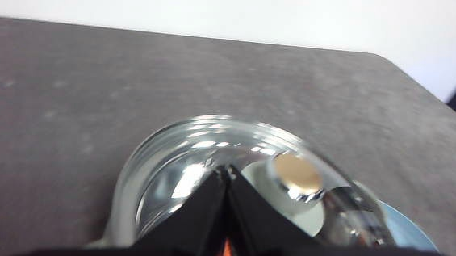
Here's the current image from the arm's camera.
Q: How far do I need to slide sideways to line up with the knob located at (296, 175)?
A: It's 4.9 cm to the right.
Q: how far is the hand from the lid located at (202, 167) at the finger tips
A: I'd put it at 23.2 cm.
Q: Depth to the knob located at (296, 175), please.
A: I'd say 25.5 cm.
